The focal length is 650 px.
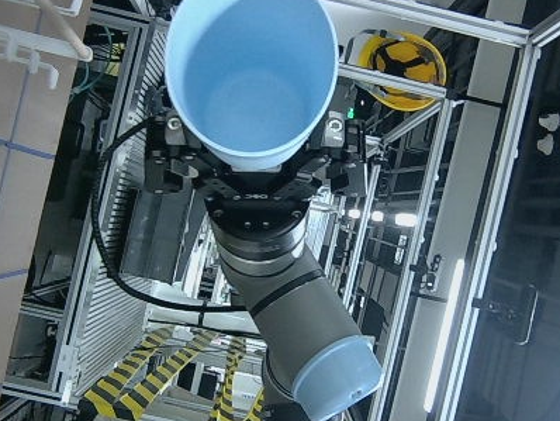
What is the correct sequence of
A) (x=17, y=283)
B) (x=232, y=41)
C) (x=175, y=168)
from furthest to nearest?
(x=17, y=283) > (x=175, y=168) > (x=232, y=41)

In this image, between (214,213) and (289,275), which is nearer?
(214,213)

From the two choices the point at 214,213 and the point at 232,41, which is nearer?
the point at 232,41

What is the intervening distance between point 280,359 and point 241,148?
18.2 cm

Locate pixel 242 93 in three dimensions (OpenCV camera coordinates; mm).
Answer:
(-23, -73, 414)

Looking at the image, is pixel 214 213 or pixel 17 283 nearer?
pixel 214 213

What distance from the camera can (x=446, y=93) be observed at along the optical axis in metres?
2.01

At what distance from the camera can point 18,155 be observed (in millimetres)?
1170

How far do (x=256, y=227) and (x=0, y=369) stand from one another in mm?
1047

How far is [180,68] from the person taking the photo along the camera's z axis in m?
0.38

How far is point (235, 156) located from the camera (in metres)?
0.38

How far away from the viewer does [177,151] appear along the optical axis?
0.43 metres

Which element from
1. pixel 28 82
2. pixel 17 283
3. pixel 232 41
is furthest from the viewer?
pixel 17 283

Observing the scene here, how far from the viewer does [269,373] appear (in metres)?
0.52

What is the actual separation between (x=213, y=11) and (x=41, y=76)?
91.0 cm

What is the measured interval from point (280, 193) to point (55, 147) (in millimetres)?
1019

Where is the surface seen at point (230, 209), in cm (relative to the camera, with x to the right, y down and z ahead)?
(-3.5, -0.1, 46.2)

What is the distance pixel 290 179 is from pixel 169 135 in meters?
0.08

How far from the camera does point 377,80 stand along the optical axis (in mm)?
2019

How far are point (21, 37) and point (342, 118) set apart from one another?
23.15 inches

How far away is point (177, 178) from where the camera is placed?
1.481ft

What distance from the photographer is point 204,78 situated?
1.317 ft

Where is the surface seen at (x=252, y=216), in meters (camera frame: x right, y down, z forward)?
(-0.019, 0.004, 0.461)
